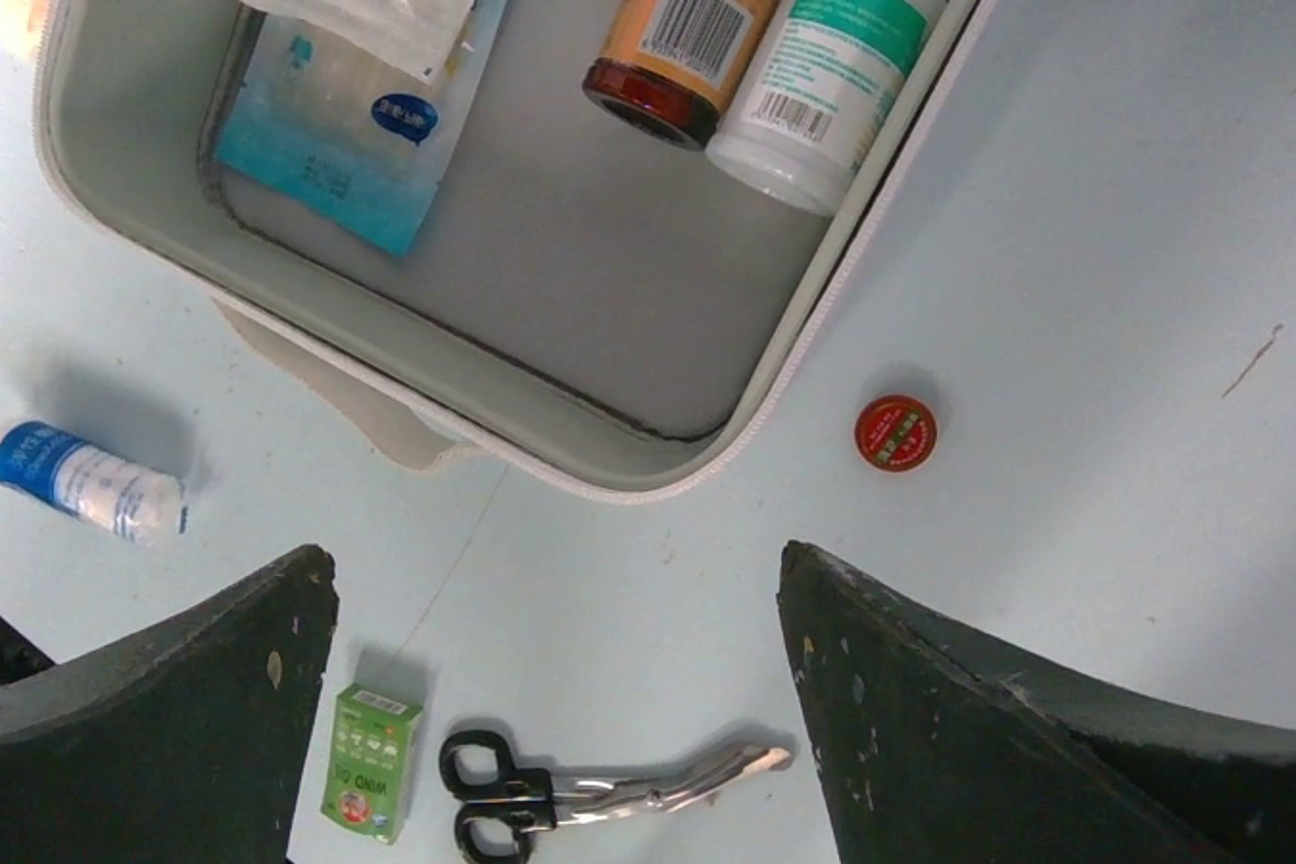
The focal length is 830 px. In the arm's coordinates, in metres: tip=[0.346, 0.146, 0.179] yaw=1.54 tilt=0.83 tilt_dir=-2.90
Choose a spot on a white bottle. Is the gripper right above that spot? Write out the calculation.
White bottle: pixel (836, 56)
Where the gripper would land: (637, 500)
Error right in the image ≈ 0.049 m
Error up in the image ≈ 0.122 m
Image right, in the arm's axes = (cos(yaw), sin(yaw)) = (cos(1.54), sin(1.54)) = (0.031, 1.000)
Image up, in the arm's axes = (-sin(yaw), cos(yaw)) = (-1.000, 0.031)
Move = error right × image right + error up × image up = 0.049 × (0.031, 1.000) + 0.122 × (-1.000, 0.031) = (-0.120, 0.053) m
New position = tip + move = (0.346, 0.146) + (-0.120, 0.053) = (0.226, 0.199) m
Length of the move = √((-0.120)² + 0.053²) = 0.131 m
Lined up (within 0.02 m)? 0.131 ≥ 0.02, so no
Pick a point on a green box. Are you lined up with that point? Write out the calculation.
Green box: pixel (373, 734)
Where the gripper would land: (637, 500)
Error right in the image ≈ -0.123 m
Error up in the image ≈ -0.113 m
Image right, in the arm's axes = (cos(yaw), sin(yaw)) = (cos(1.54), sin(1.54)) = (0.031, 1.000)
Image up, in the arm's axes = (-sin(yaw), cos(yaw)) = (-1.000, 0.031)
Move = error right × image right + error up × image up = -0.123 × (0.031, 1.000) + (-0.113) × (-1.000, 0.031) = (0.109, -0.127) m
New position = tip + move = (0.346, 0.146) + (0.109, -0.127) = (0.455, 0.019) m
Length of the move = √(0.109² + (-0.127)²) = 0.167 m
Lined up (within 0.02 m)? 0.167 ≥ 0.02, so no
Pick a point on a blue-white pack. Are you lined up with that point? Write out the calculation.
Blue-white pack: pixel (338, 129)
Where the gripper would land: (637, 500)
Error right in the image ≈ -0.128 m
Error up in the image ≈ 0.127 m
Image right, in the arm's axes = (cos(yaw), sin(yaw)) = (cos(1.54), sin(1.54)) = (0.031, 1.000)
Image up, in the arm's axes = (-sin(yaw), cos(yaw)) = (-1.000, 0.031)
Move = error right × image right + error up × image up = -0.128 × (0.031, 1.000) + 0.127 × (-1.000, 0.031) = (-0.131, -0.124) m
New position = tip + move = (0.346, 0.146) + (-0.131, -0.124) = (0.215, 0.022) m
Length of the move = √((-0.131)² + (-0.124)²) = 0.180 m
Lined up (within 0.02 m)? 0.180 ≥ 0.02, so no
